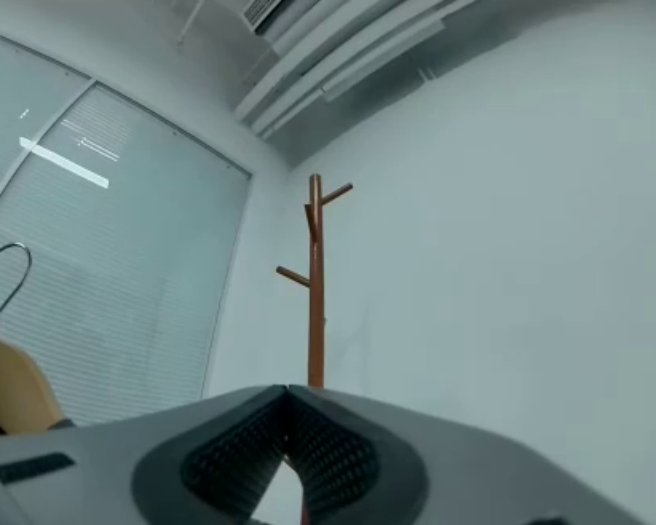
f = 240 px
What's the depth of pixel column 353, row 284 in this frame? I need it in cm. 86.3 cm.
Let me know the depth of pixel column 106, row 270. I need it in cm. Maybe 59.9 cm.
Give me the depth of pixel column 308, row 152. I need it in cm. About 138.6 cm.
Pixel column 286, row 315 farther than pixel column 126, row 268 by? I need it in cm. 34.5 cm more distance.
Looking at this photo, what's the depth of pixel column 356, row 254? I need it in cm. Its depth is about 90.5 cm.
